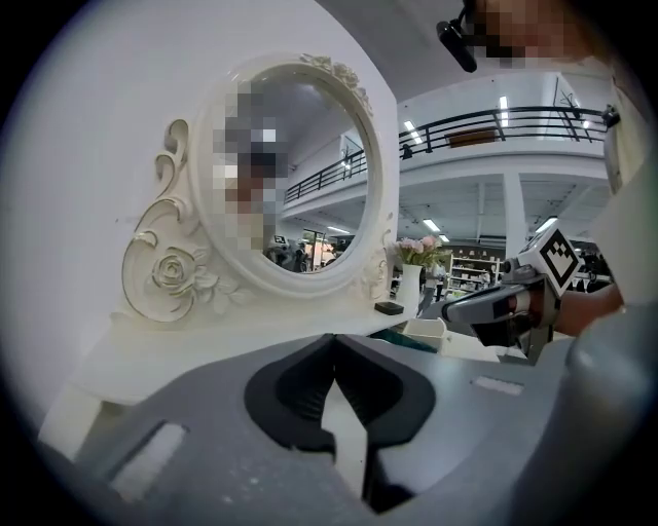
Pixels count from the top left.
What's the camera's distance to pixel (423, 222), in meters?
From the lens, pixel (423, 222) is about 3.956 m away.
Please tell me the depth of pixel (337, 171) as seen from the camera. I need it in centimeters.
The depth of pixel (337, 171) is 402.9 cm.
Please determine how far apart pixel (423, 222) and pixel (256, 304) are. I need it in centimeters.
A string stretched from pixel (423, 222) to pixel (256, 304) would measure 471.0 cm.
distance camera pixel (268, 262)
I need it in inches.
Along the camera's viewing axis, pixel (268, 262) is 10.2 in out.
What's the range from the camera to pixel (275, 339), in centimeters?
The estimated depth of pixel (275, 339) from the camera is 22.5 cm.
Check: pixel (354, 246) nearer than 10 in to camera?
No.
